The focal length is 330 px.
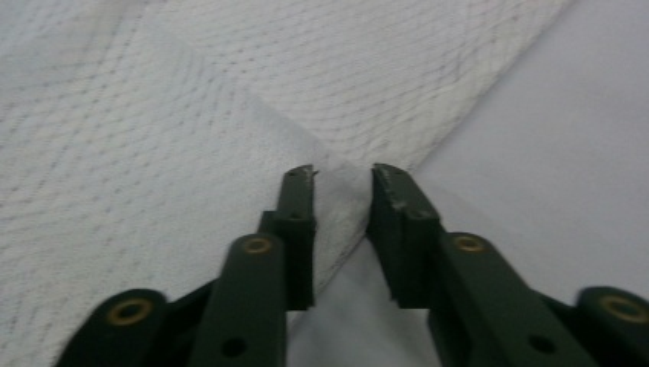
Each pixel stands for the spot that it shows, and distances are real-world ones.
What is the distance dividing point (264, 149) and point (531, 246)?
0.092 meters

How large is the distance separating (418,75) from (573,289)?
0.296ft

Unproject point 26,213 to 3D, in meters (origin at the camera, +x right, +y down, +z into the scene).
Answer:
(-0.094, 0.010, 0.104)

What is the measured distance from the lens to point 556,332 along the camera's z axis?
0.049 m

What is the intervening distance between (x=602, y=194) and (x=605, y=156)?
15 mm

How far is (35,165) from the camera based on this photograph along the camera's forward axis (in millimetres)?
112

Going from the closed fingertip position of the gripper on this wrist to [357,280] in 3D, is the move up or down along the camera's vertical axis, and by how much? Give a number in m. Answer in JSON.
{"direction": "down", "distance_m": 0.024}

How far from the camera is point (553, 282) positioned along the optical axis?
0.331 feet

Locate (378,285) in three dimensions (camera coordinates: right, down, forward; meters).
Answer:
(0.017, 0.032, 0.105)

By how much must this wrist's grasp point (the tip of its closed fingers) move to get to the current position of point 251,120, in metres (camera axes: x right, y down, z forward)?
(-0.034, -0.028, 0.003)

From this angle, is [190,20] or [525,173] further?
[190,20]

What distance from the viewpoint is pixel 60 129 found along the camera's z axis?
0.395ft

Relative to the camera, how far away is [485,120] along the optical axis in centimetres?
12.3

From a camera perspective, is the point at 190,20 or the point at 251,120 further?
the point at 190,20

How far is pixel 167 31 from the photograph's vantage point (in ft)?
0.494

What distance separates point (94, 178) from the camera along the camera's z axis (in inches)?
4.31

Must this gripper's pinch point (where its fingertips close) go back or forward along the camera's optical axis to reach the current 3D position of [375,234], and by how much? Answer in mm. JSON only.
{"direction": "back", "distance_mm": 24}

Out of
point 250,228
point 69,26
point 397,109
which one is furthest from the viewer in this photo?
point 69,26

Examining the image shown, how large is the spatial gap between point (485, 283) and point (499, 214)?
0.060 m

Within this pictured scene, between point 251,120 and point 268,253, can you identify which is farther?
point 251,120

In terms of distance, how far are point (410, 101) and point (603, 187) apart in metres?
0.071

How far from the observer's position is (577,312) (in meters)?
0.059

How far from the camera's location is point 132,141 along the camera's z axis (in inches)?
4.59

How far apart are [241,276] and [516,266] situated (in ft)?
0.285

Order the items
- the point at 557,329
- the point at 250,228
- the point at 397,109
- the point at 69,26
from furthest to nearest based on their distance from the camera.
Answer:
the point at 69,26
the point at 397,109
the point at 250,228
the point at 557,329

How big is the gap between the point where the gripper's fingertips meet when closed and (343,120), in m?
0.028

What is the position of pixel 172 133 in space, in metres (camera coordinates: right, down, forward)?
(-0.054, -0.017, 0.117)
